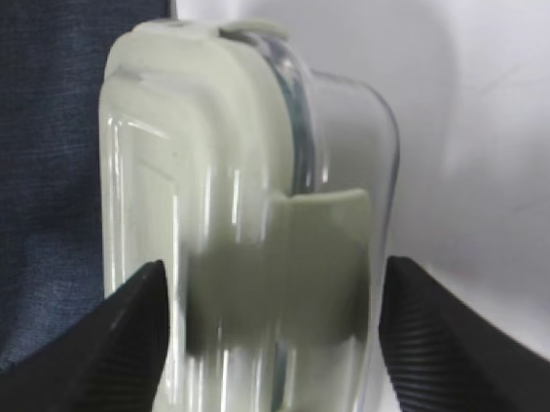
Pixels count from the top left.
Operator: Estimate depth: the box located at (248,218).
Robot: Somewhere near 10 cm.
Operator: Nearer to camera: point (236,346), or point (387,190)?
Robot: Pretty sure it's point (236,346).
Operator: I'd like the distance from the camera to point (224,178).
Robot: It's about 10 cm away.
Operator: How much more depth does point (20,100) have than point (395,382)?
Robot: Close to 12 cm.
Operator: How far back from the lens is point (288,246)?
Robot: 10 cm.
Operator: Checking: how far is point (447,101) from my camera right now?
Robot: About 12 cm from the camera.
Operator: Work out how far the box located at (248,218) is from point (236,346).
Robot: Close to 3 cm.
